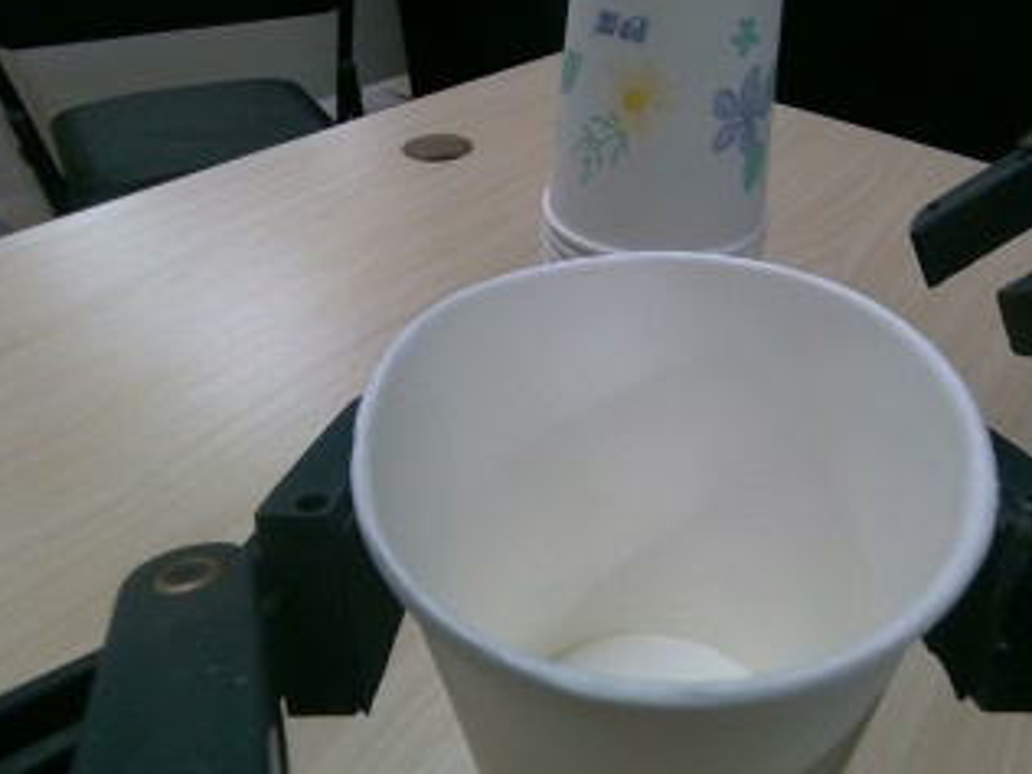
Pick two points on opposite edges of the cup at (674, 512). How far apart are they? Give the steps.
Actual size: about 5.7 cm
Endpoints: (357, 512), (994, 512)
Size in the image = 994 - 357 = 637 px
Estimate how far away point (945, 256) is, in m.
0.216
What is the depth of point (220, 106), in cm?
114.9
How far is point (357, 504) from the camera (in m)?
0.066
